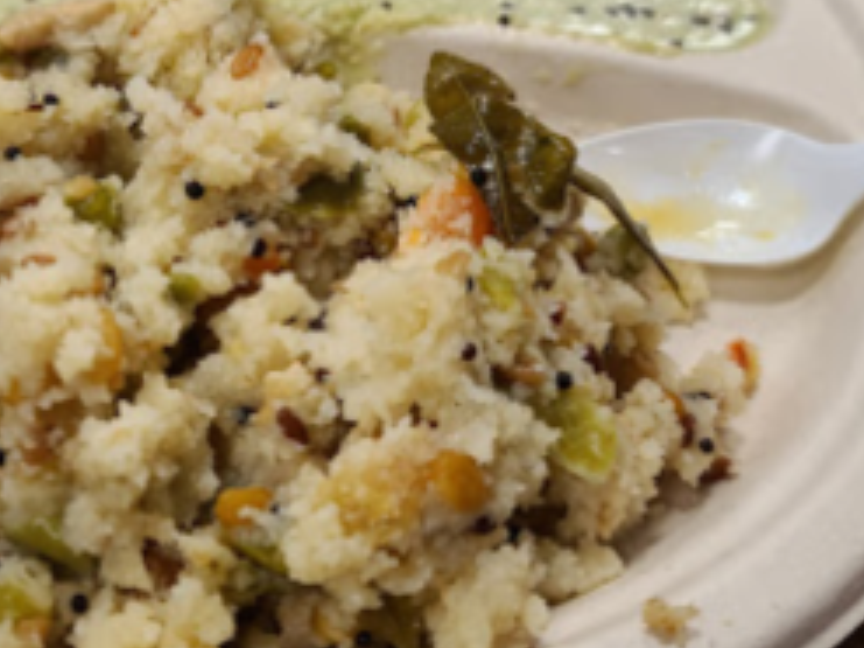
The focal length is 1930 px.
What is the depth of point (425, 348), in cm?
26.3
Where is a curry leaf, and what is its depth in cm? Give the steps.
Pixel: (515, 155)
Opposite edges: (425, 75), (683, 295)
Apparent size = √((683 − 425)² + (295 − 75)²) = 339 px
Actual size ≈ 5.2 cm
Depth = focal length × actual size / apparent size = 1930 × 5.2 / 339 = 29.6 cm
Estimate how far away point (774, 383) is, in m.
0.309
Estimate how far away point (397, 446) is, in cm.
25.9
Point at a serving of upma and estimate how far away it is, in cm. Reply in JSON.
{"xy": [250, 348], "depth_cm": 27.1}
